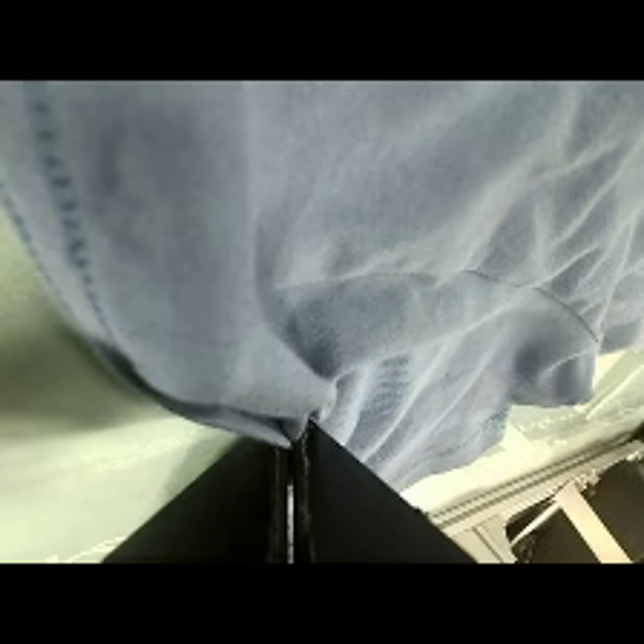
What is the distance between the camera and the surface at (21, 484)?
5.3 inches
